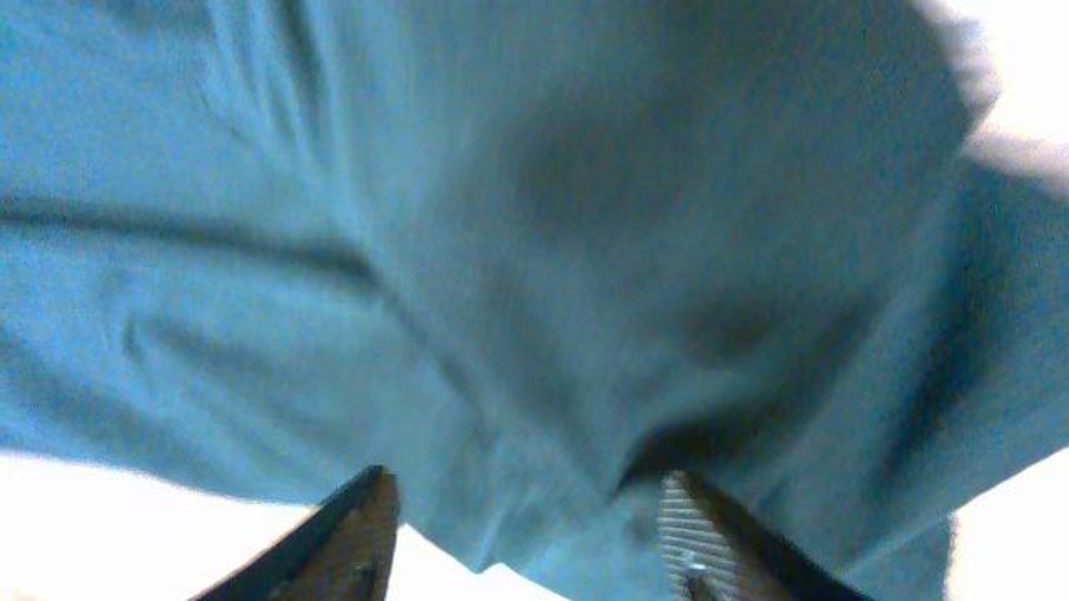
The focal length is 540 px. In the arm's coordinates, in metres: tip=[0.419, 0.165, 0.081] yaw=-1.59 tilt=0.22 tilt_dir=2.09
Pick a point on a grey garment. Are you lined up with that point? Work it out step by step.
Grey garment: pixel (537, 251)
Where the gripper would land: (582, 272)
Error right in the image ≈ -0.015 m
Error up in the image ≈ 0.005 m
Image right, in the arm's axes = (cos(yaw), sin(yaw)) = (cos(-1.59), sin(-1.59)) = (-0.019, -1.000)
Image up, in the arm's axes = (-sin(yaw), cos(yaw)) = (1.000, -0.019)
Move = error right · image right + error up · image up = -0.015 · (-0.019, -1.000) + 0.005 · (1.000, -0.019) = (0.005, 0.015) m
New position = tip + move = (0.419, 0.165) + (0.005, 0.015) = (0.424, 0.180) m
Distance to move = √(0.005² + 0.015²) = 0.016 m
Lined up (within 0.02 m)? 0.016 < 0.02, so yes
